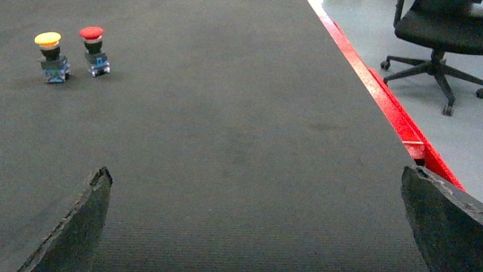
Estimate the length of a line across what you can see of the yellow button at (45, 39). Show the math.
True span ≈ 3.7 cm
Edges: (35, 39), (60, 39)
Apparent span = 60 - 35 = 25 px
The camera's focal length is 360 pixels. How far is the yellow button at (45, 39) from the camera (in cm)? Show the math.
Distance = focal length · true span / apparent span = 360 · 3.7 / 25 = 53.3 cm
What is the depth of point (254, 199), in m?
0.385
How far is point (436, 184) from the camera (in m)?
0.090
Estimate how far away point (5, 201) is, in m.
0.378
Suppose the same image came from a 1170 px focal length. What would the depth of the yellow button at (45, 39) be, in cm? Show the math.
Distance = focal length · true span / apparent span = 1170 · 3.7 / 25 = 173.2 cm
